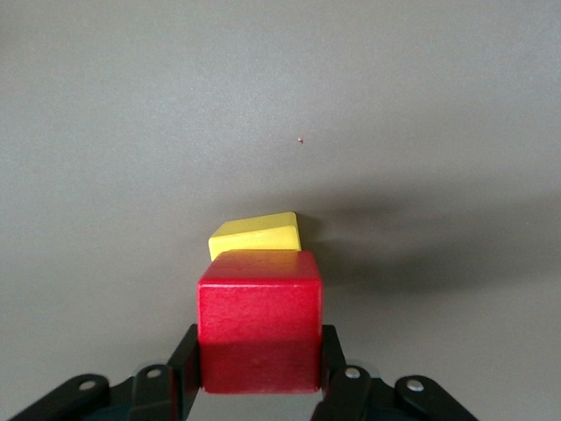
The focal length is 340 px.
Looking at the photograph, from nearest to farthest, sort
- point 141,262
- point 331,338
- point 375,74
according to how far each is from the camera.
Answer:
point 331,338, point 375,74, point 141,262

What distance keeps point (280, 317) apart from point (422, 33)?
0.189 metres

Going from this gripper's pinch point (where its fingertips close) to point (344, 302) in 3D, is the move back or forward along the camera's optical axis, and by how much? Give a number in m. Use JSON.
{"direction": "forward", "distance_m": 0.077}

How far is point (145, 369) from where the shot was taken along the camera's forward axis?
0.379 ft

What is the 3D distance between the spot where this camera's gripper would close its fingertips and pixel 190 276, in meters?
0.095

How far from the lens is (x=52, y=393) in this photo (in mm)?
102

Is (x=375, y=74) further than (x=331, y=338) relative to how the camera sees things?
Yes

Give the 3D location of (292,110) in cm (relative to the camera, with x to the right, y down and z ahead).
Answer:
(0.6, -6.7, 21.7)

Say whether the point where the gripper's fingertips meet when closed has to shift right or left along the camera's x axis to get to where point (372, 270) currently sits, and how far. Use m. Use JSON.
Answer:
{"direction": "right", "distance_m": 0.072}

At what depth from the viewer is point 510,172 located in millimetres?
222

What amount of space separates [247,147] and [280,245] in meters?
0.072

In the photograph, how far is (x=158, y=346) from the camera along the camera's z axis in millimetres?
250

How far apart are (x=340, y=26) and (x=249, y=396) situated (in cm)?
26.5

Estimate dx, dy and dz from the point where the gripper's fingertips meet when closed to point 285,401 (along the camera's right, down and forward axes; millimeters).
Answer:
(12, 79, 91)

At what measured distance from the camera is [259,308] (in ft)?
0.452

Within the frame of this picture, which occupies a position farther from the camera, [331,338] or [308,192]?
[308,192]

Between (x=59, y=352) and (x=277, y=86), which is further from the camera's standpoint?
(x=59, y=352)

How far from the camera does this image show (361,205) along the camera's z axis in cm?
22.8

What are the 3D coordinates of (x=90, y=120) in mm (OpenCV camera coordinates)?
(-126, -61, 221)

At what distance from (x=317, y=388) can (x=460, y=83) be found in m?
0.197

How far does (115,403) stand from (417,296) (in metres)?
0.199

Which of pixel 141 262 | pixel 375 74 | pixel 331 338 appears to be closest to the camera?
pixel 331 338

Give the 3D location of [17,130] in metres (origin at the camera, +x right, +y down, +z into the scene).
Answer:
(-0.176, -0.056, 0.223)

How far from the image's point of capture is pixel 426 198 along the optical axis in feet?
0.743

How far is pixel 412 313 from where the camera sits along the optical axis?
0.793 feet

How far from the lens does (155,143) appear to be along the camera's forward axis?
0.223 m

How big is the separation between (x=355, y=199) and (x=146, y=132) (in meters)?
0.144
